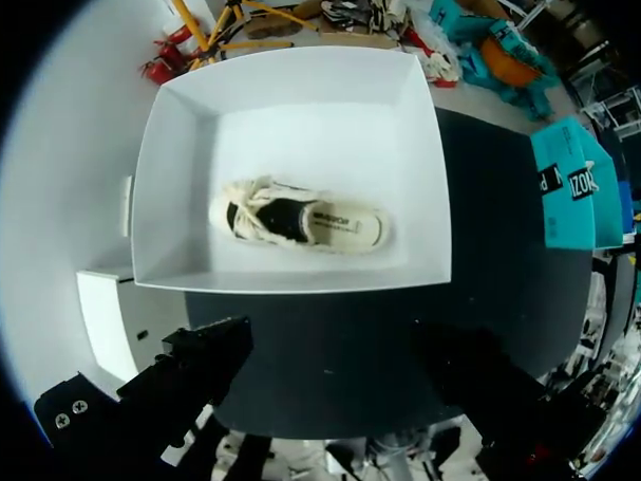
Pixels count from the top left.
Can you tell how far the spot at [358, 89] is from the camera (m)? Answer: 0.298
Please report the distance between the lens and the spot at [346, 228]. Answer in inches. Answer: 12.4
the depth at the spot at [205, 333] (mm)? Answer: 78
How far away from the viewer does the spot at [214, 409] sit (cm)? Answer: 35.2
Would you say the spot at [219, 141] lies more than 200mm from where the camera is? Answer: Yes
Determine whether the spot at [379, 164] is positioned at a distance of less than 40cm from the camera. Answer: Yes
